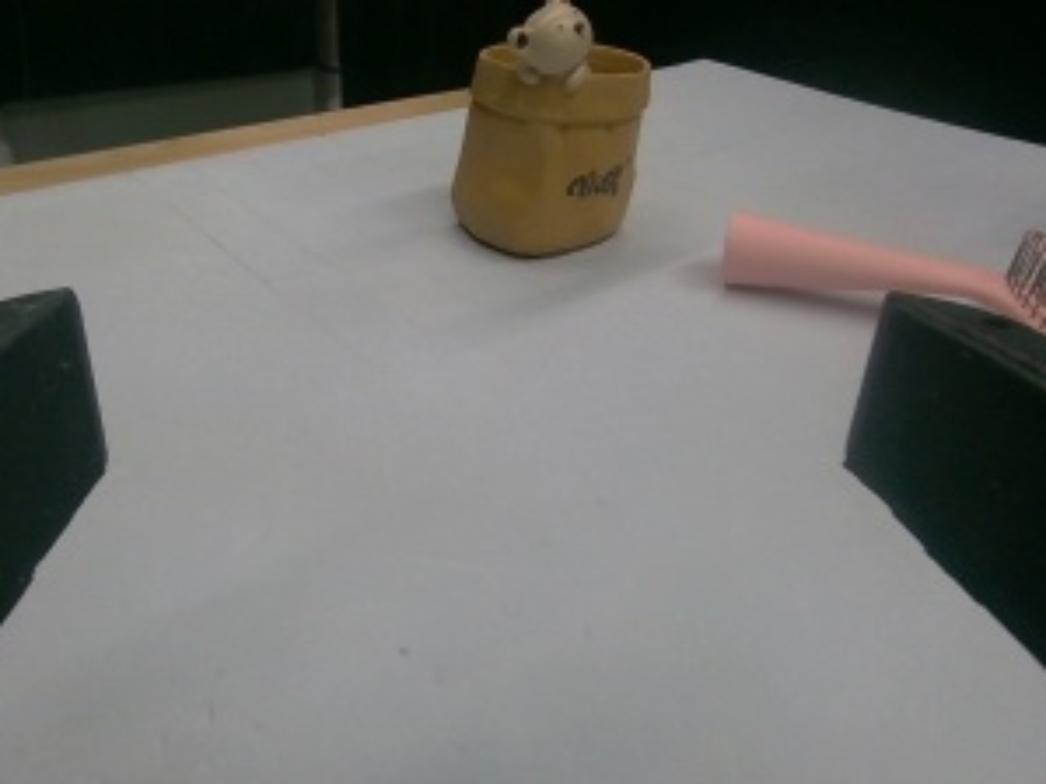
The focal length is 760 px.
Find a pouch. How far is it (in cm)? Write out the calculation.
Pixel: (550, 145)
Edge pixels: (461, 133), (634, 164)
Span in pixels = √((634 − 461)² + (164 − 133)²) = 176 px
Real span ≈ 7.7 cm
Distance from the camera = focal length × real span / span in pixels = 760 × 7.7 / 176 = 33.2 cm
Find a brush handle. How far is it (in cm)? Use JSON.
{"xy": [834, 264], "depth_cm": 29.9}
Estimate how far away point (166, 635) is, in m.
0.165
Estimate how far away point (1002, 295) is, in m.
0.298
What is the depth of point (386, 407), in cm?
24.0
